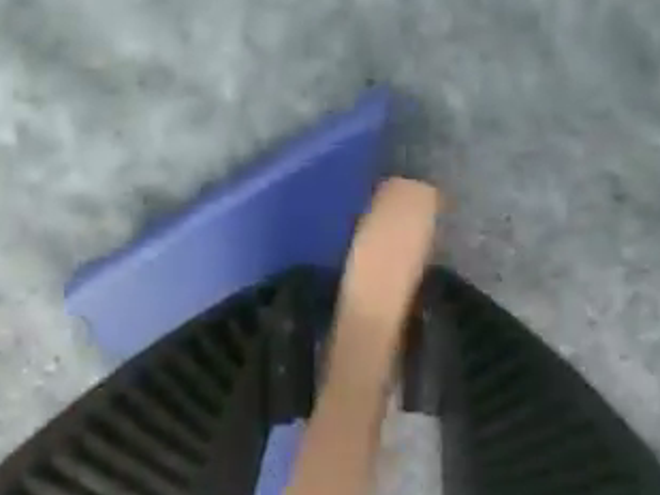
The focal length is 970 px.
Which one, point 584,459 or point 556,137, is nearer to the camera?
point 584,459

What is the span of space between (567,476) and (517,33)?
50 millimetres

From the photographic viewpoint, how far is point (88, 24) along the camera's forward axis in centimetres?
11.4

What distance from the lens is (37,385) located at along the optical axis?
0.450 ft

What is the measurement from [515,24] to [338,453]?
54mm

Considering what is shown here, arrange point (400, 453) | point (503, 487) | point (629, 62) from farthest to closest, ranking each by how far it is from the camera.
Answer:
point (400, 453), point (629, 62), point (503, 487)

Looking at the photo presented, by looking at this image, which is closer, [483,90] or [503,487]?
[503,487]

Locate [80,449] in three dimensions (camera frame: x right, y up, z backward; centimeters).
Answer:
(-2.3, -1.9, -9.4)

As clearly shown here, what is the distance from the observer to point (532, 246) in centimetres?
12.5

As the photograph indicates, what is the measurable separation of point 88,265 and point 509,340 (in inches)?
2.16

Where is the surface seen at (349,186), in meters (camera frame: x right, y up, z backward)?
(0.002, 0.007, -0.119)

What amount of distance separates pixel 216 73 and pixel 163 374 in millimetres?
37

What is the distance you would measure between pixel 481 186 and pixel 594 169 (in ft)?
0.046

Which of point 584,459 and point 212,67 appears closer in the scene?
point 584,459

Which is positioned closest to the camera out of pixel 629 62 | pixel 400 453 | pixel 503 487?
pixel 503 487

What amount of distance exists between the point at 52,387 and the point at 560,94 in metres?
0.079

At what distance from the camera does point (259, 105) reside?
0.387 feet

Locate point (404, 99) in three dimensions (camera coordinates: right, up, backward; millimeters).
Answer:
(9, 18, -117)

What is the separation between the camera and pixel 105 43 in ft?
0.377

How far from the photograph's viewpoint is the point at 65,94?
0.387ft

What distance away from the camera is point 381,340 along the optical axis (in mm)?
116

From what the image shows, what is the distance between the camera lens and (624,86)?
114 mm

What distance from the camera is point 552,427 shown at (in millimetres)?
98
